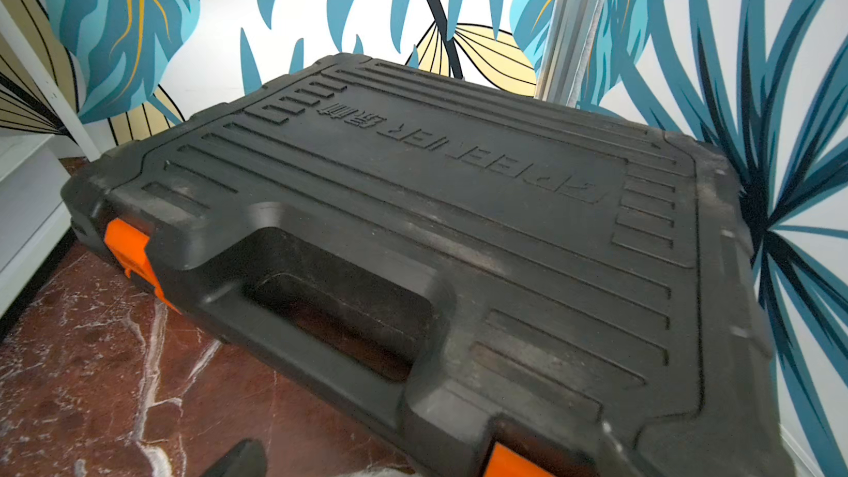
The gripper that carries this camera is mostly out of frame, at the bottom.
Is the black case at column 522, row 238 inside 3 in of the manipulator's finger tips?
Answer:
no
